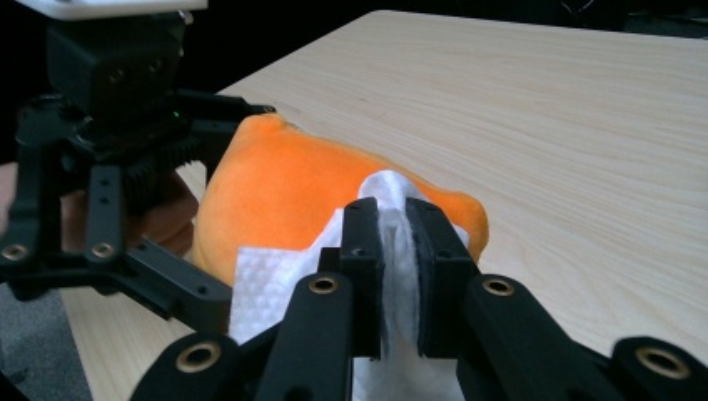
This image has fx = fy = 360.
Prompt: How far from the camera would you say the spot at pixel (398, 17) is?
Response: About 0.609 metres.

Prompt: What is the distance between the spot at pixel (391, 121) and the spot at pixel (451, 92), measured point to point?
Response: About 0.077 metres.

Prompt: Estimate how far from the lens the spot at pixel (399, 378) is.
Response: About 0.085 metres.

Prompt: How far away does the spot at pixel (451, 92) sit from the point where this was shot?
Response: About 0.395 metres.

Prompt: Estimate the distance that separates the spot at pixel (672, 269) and the spot at pixel (378, 72).
Response: About 0.366 metres.

Prompt: What's the distance between the spot at pixel (399, 378) and the spot at pixel (398, 17)?
Response: About 0.633 metres.

Prompt: How far back from the lens is the spot at pixel (306, 97)?
Response: About 0.458 metres.

Prompt: How far is the spot at pixel (672, 269) from me, looking through this camera?
Response: About 0.205 metres.

